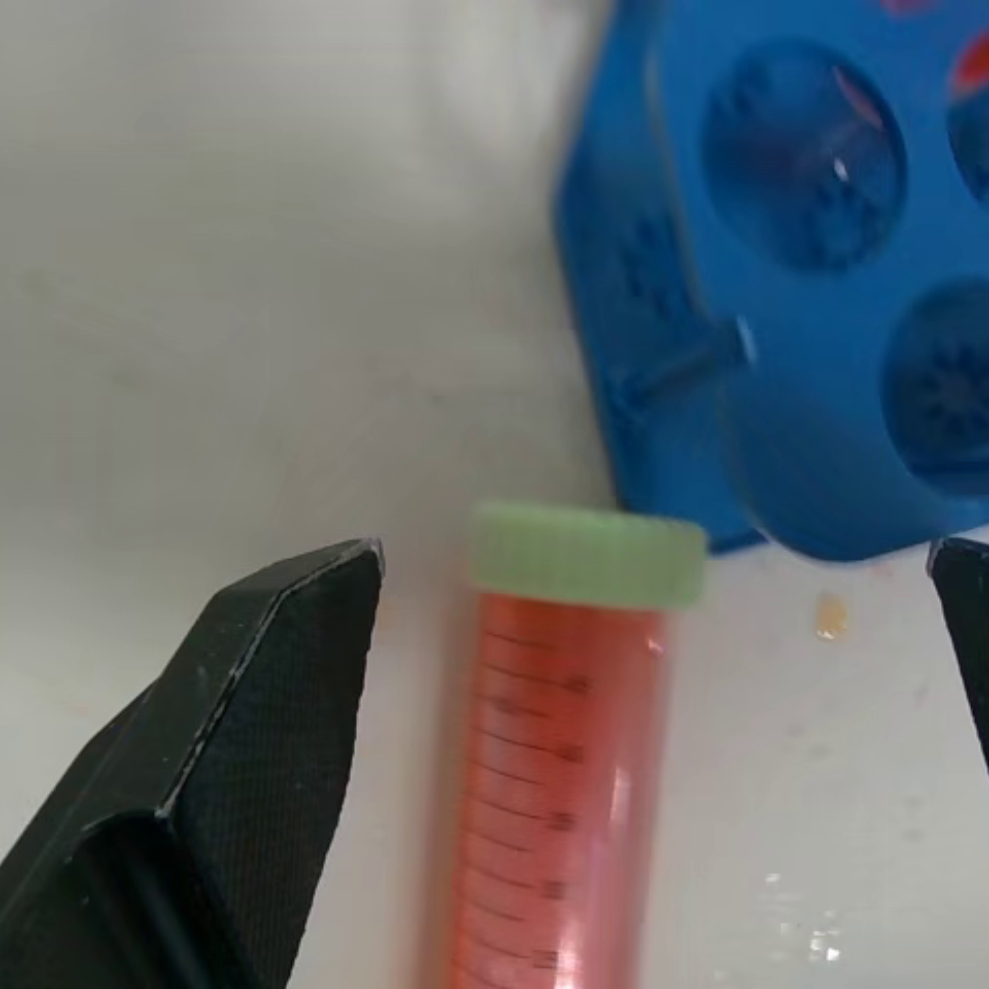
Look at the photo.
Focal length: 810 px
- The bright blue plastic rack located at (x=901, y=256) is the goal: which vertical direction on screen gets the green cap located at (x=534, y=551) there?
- up
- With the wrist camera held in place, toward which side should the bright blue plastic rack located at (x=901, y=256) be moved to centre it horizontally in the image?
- left
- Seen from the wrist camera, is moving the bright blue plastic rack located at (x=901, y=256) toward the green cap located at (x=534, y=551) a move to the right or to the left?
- left
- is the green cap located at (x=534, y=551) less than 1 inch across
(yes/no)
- yes
